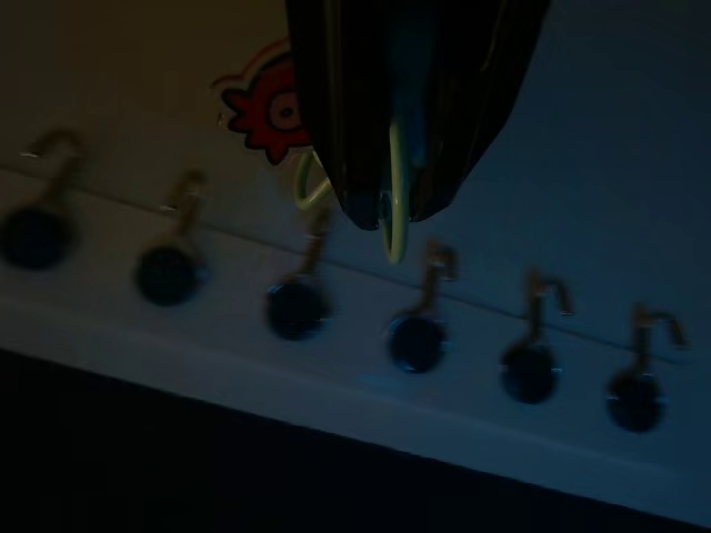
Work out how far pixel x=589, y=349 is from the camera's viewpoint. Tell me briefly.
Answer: 15.9 cm.
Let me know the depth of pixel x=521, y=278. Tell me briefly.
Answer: I'd say 15.6 cm.
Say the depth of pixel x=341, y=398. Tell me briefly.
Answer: I'd say 14.8 cm.
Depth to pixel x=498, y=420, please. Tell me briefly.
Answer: The camera is 15.4 cm from pixel x=498, y=420.
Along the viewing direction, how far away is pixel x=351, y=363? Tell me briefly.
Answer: 14.8 cm or so.
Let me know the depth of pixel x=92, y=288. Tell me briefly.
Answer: Estimated at 13.9 cm.
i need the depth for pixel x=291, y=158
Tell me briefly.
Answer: Pixel x=291, y=158 sits about 14.4 cm away.
